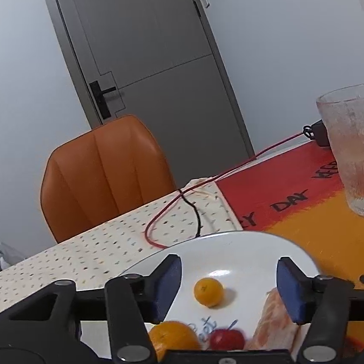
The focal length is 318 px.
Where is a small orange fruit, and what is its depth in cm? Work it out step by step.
Pixel: (209, 291)
Endpoints: (193, 292), (225, 292)
Size in pixels = 225 - 193 = 32 px
Real size ≈ 2.7 cm
Distance from the camera = focal length * real size / size in pixels = 318 * 2.7 / 32 = 26.8 cm
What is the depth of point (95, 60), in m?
1.67
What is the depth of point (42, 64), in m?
1.58
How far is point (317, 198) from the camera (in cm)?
39.0
